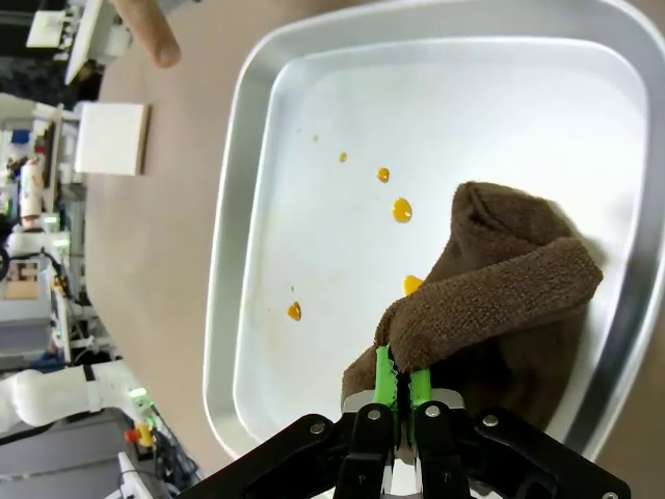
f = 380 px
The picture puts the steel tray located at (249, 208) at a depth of 0.302m.
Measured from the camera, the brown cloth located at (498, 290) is 0.113m away.
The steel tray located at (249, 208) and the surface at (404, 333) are 0.212m apart.
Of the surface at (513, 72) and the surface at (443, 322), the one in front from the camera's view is the surface at (443, 322).
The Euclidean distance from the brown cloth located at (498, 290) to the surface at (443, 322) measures 0.021m.
